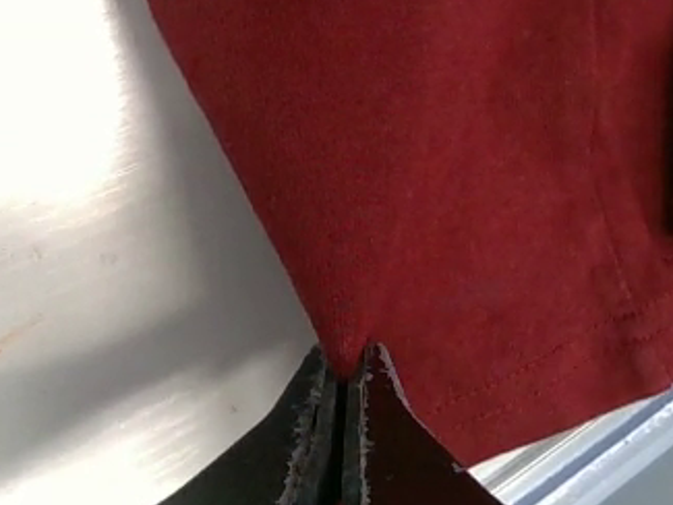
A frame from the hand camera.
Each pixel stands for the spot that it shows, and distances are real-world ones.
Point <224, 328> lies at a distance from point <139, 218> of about 3.2 centimetres.
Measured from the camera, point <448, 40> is 15.0 centimetres away.
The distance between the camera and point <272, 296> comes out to 17.1 centimetres.
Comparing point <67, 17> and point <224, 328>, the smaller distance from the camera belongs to point <67, 17>.
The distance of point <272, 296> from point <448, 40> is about 6.3 centimetres.
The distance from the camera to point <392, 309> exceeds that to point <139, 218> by 2.5 centimetres.
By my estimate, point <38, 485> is 15.8 centimetres from the camera.
